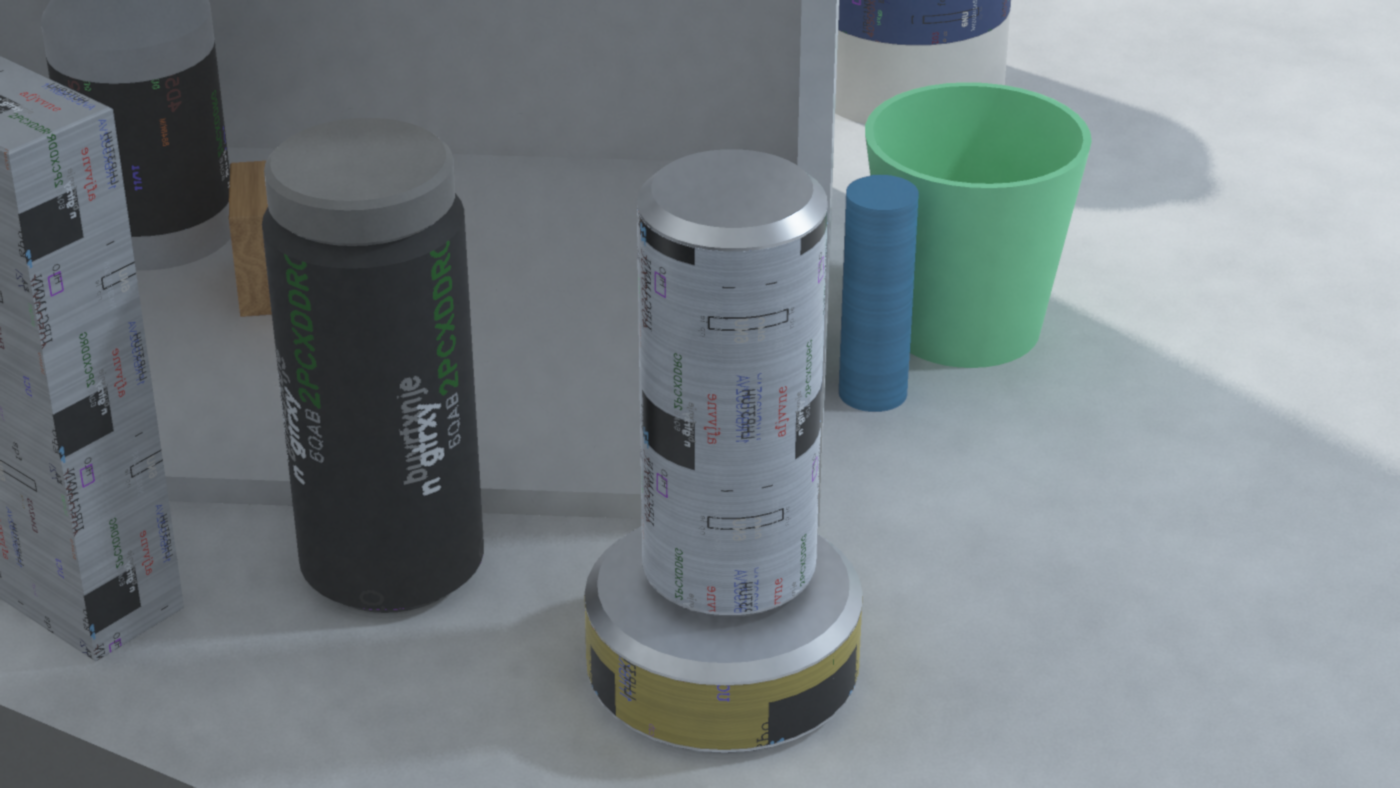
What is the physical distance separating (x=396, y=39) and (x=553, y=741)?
37.0 centimetres

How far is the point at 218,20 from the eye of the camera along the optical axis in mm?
1021

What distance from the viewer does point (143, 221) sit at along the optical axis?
3.141 feet

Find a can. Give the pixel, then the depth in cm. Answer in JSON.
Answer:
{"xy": [730, 379], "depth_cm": 70.1}

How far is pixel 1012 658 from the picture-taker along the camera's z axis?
2.597 ft

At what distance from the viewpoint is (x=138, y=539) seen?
2.571 ft

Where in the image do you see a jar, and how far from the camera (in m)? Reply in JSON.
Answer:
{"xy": [375, 361], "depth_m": 0.750}

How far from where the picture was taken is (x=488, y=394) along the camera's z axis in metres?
0.898

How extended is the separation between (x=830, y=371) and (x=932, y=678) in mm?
177

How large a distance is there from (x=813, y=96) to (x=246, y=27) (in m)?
0.346

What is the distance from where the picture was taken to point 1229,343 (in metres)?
0.946

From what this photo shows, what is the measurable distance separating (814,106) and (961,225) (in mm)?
141

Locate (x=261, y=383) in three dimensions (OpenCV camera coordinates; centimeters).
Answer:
(-15.7, -0.4, 90.4)

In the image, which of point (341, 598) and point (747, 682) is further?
point (341, 598)

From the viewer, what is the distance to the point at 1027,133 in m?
0.941

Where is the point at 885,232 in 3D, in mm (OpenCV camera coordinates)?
(64, -56, 866)

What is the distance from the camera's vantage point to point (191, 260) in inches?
38.34

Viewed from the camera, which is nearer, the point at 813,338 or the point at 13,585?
the point at 813,338

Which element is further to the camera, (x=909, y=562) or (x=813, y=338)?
(x=909, y=562)
